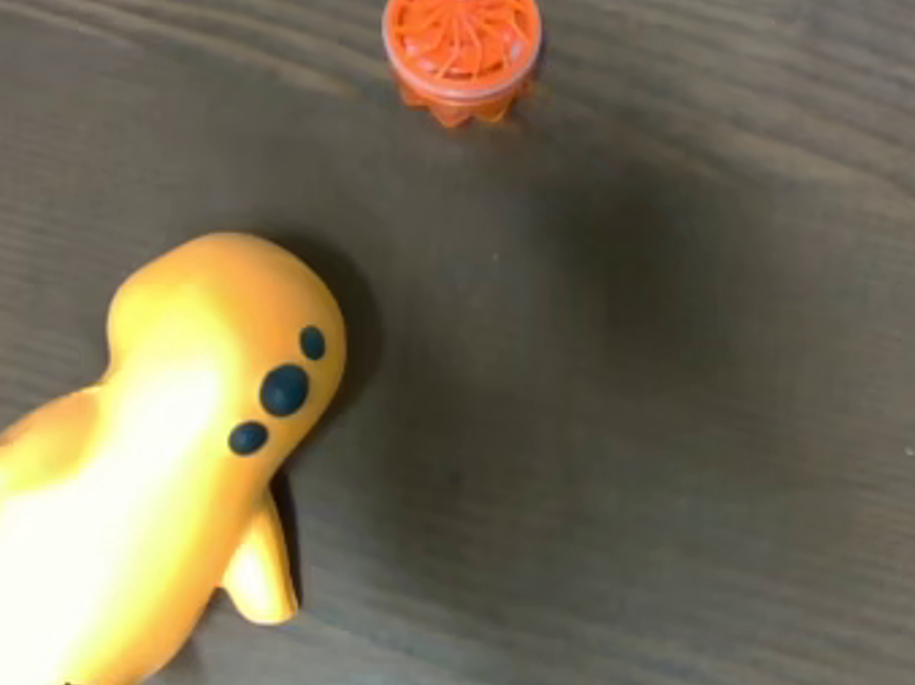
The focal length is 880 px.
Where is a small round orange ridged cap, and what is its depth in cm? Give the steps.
Pixel: (461, 9)
Opposite edges: (385, 41), (540, 41)
Size in the image = 540 − 385 = 155 px
True size ≈ 5.0 cm
Depth = focal length × true size ÷ size in the image = 880 × 5.0 ÷ 155 = 28.4 cm
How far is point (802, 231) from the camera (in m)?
0.303
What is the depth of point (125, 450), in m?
0.211
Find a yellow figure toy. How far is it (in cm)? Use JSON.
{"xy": [117, 521], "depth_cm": 21.0}
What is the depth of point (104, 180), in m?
0.291
